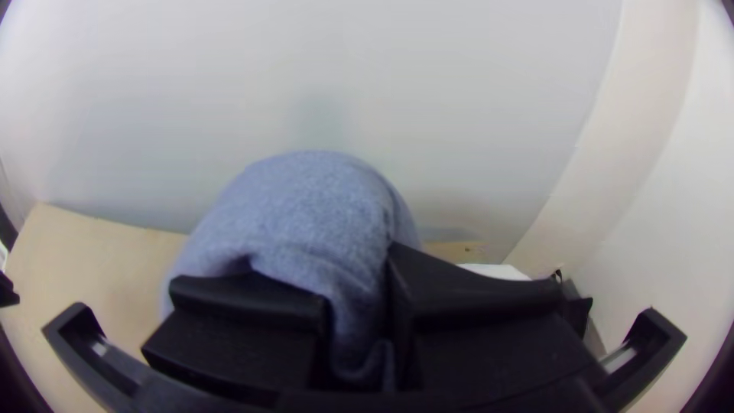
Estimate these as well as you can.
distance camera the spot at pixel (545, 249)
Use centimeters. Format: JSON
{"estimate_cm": 77.3}
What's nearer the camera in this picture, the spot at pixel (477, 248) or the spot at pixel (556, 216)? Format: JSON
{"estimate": "spot at pixel (477, 248)"}
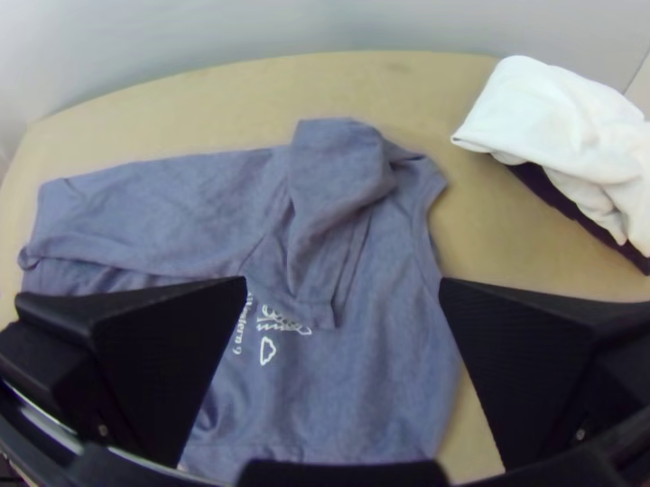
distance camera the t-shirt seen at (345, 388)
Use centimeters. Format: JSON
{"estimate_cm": 22.7}
